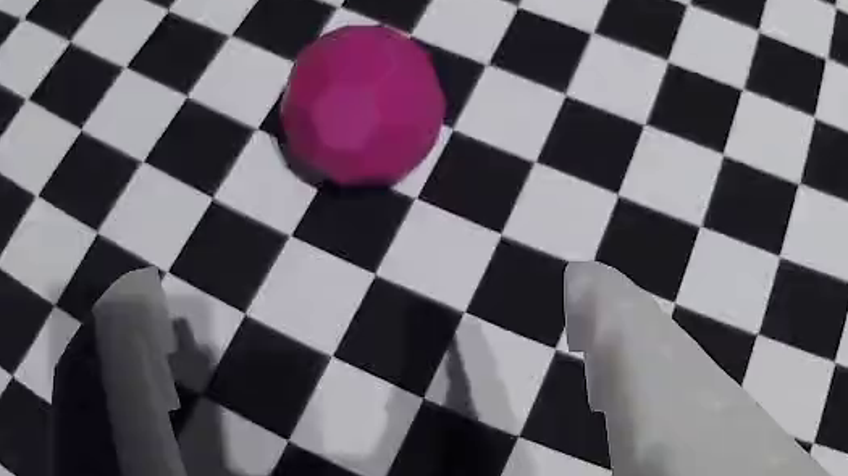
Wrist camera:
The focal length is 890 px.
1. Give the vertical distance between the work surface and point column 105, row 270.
0.000 m.
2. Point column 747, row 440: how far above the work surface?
0.093 m.
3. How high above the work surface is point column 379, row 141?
0.023 m.
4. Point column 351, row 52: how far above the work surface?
0.031 m.
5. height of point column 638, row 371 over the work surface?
0.083 m.
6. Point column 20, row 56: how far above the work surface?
0.000 m.
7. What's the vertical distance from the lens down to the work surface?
0.171 m.
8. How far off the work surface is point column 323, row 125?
0.025 m.
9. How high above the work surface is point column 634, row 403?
0.085 m.
